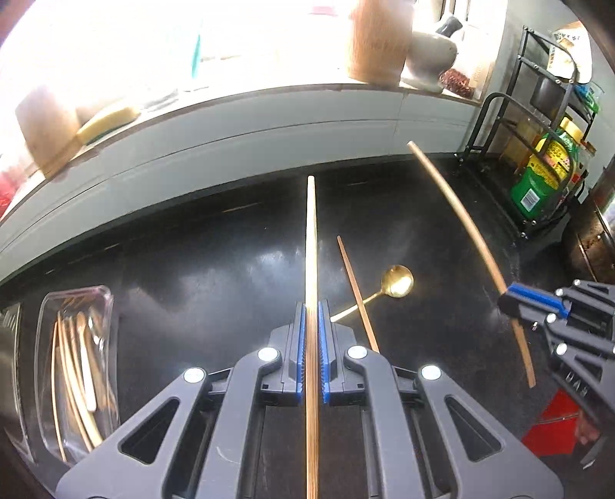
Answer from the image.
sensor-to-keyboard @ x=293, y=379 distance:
Not in frame
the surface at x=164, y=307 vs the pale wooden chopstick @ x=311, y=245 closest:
The pale wooden chopstick @ x=311, y=245
